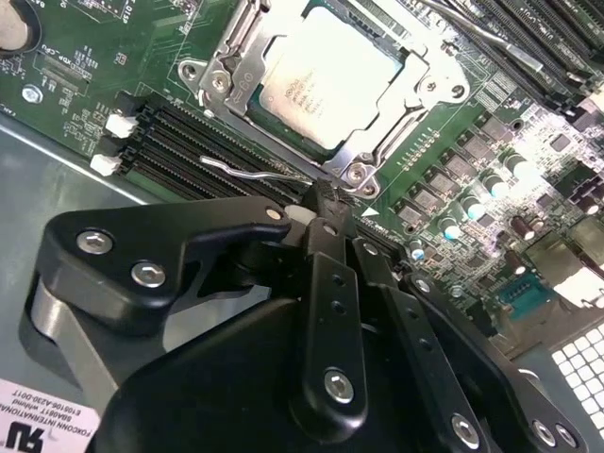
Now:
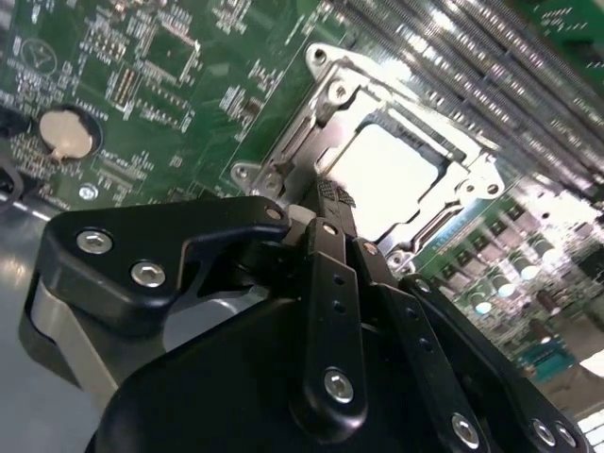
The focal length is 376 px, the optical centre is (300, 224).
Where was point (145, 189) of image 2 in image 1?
[92, 91]
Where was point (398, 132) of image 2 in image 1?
[348, 18]
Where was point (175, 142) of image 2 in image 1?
[117, 34]
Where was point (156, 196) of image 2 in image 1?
[103, 101]
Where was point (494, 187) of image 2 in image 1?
[461, 89]
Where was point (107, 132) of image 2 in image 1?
[45, 23]
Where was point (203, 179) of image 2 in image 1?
[150, 80]
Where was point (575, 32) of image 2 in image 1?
out of view
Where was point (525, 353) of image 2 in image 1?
[501, 291]
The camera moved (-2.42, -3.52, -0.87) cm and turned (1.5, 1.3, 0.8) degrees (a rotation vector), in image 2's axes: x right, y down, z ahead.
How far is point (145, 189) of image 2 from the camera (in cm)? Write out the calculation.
Same point in image 1: (92, 91)
Lens distortion: small
Without the rotation = (92, 91) rotated by (-1.5, -1.3, -0.8) degrees = (81, 103)
Parallax in y = 103 - 189 = -86 px
Pixels from centre = 103 - 224 = -121 px
Depth = (focal length * move down - pixels from centre * move ahead) / parallax = (376 * (-3.52) - (-121) * (-0.87)) / (-86) = (-1323.52 - 105.27) / (-86) = -1428.79 / (-86) = 16.6 cm
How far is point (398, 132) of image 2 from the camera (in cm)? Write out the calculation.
Same point in image 1: (348, 18)
Lens distortion: small
Without the rotation = (348, 18) rotated by (-1.5, -1.3, -0.8) degrees = (336, 31)
Parallax in y = 31 - 132 = -101 px
Pixels from centre = 31 - 224 = -193 px
Depth = (focal length * move down - pixels from centre * move ahead) / parallax = (376 * (-3.52) - (-193) * (-0.87)) / (-101) = (-1323.52 - 167.91) / (-101) = -1491.43 / (-101) = 14.8 cm
